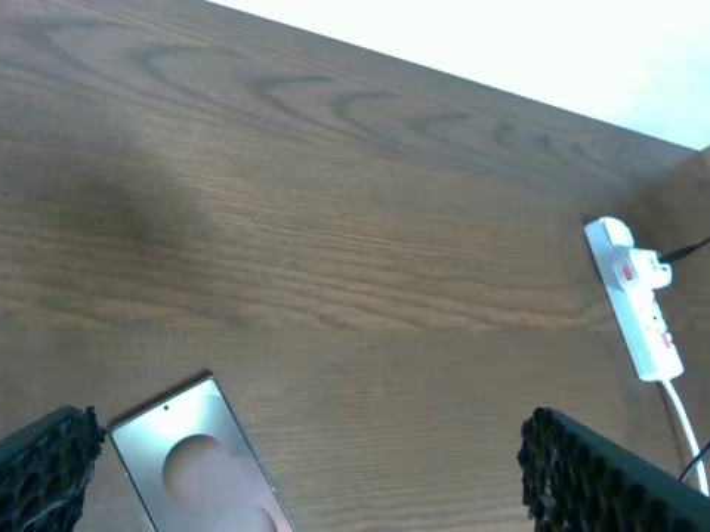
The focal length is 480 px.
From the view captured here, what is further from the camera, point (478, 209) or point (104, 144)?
point (478, 209)

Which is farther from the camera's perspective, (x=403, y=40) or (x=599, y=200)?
(x=599, y=200)

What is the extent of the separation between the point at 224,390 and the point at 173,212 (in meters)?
0.147

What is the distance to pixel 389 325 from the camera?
1.439 ft

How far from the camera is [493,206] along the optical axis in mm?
585

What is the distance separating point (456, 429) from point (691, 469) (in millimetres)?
316

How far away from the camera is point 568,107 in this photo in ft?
2.527

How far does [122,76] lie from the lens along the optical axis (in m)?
0.399

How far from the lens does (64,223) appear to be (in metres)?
0.328

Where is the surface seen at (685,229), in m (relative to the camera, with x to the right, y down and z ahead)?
(0.525, -0.058, 0.812)

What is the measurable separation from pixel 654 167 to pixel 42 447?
3.163ft

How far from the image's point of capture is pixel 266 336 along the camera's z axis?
14.74 inches

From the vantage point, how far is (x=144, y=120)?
0.393 meters

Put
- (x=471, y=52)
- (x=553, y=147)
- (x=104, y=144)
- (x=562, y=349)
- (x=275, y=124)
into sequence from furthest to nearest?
(x=553, y=147), (x=471, y=52), (x=562, y=349), (x=275, y=124), (x=104, y=144)

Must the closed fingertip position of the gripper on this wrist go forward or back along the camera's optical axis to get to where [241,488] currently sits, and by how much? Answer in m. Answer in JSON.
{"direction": "forward", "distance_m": 0.220}

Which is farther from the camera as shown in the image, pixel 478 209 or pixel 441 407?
pixel 478 209

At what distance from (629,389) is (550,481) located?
1.832 ft

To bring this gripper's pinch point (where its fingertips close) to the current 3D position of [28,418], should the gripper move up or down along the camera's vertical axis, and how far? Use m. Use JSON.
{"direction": "down", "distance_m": 0.059}

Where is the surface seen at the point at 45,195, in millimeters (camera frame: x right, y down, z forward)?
(-224, -51, 328)

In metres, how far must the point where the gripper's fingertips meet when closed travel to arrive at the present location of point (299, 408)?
0.282

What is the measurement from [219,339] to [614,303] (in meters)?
0.496

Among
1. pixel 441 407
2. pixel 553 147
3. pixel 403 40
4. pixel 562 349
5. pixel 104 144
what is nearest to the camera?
pixel 104 144

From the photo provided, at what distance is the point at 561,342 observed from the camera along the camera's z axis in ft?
1.802

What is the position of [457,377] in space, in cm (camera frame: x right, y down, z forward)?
(9.4, 10.4, 45.5)

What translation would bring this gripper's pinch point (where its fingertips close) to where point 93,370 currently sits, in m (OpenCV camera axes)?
(-0.163, 0.035, 0.207)

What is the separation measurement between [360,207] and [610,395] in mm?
350

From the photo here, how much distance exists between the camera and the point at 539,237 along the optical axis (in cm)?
60.6
